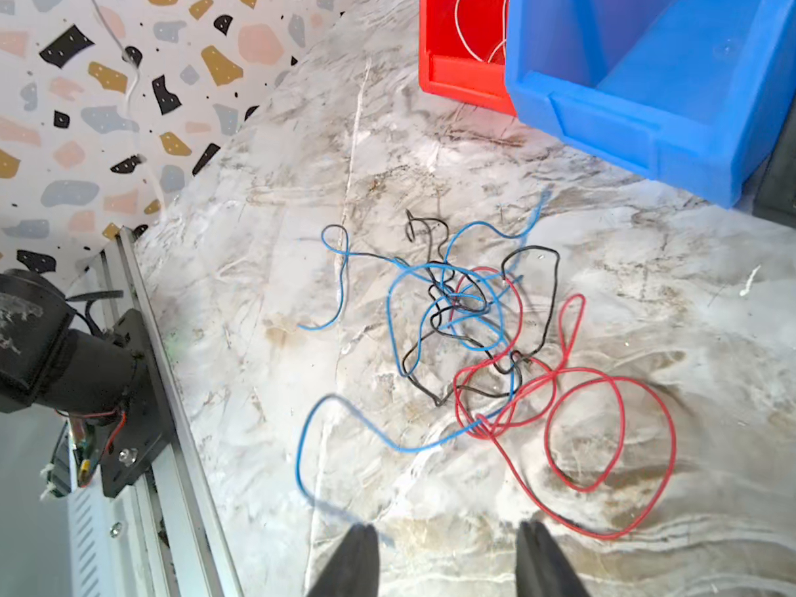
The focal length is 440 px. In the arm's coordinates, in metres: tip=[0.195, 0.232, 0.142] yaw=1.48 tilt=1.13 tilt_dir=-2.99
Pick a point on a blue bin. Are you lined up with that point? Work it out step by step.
Blue bin: pixel (674, 4)
Where the gripper would land if it went straight down: (588, 585)
Offset right in the image ≈ 0.125 m
Offset up in the image ≈ 0.338 m
Image right, in the arm's axes = (cos(yaw), sin(yaw)) = (cos(1.48), sin(1.48)) = (0.091, 0.996)
Image up, in the arm's axes = (-sin(yaw), cos(yaw)) = (-0.996, 0.091)
Move = offset right * image right + offset up * image up = 0.125 * (0.091, 0.996) + 0.338 * (-0.996, 0.091) = (-0.325, 0.155) m
Goal = tip + move = (0.195, 0.232) + (-0.325, 0.155) = (-0.130, 0.387) m
Distance to move = sqrt((-0.325)^2 + 0.155^2) = 0.360 m
Lined up (within 0.02 m)? 0.360 >= 0.02, so no
